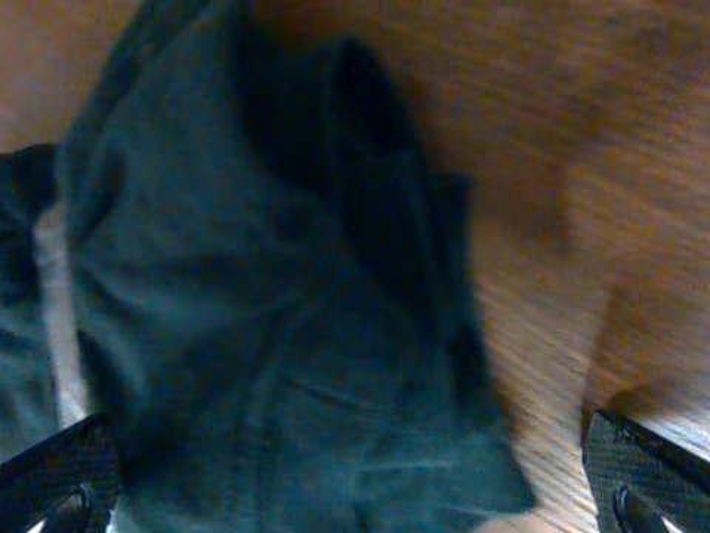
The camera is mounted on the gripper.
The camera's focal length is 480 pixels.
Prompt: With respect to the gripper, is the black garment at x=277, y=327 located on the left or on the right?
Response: Left

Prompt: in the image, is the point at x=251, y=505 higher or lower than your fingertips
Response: Lower

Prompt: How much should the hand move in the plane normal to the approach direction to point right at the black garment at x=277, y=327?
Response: Left by 1.4 cm, then up by 2.1 cm

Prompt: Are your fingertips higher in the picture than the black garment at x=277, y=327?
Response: No

